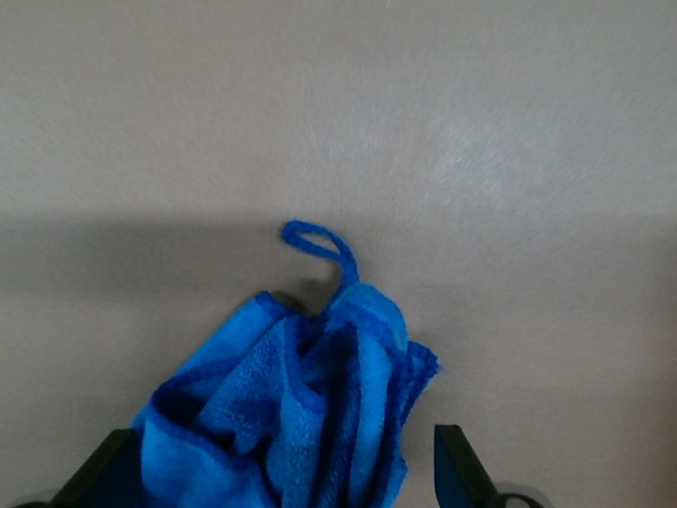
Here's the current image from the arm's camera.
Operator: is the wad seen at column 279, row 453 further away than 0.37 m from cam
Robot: Nope
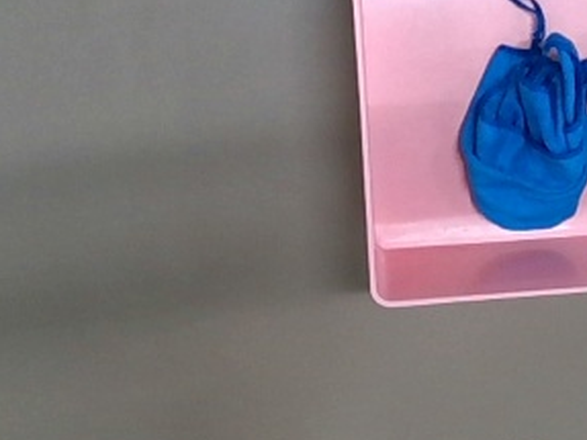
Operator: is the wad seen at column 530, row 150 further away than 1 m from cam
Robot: Nope
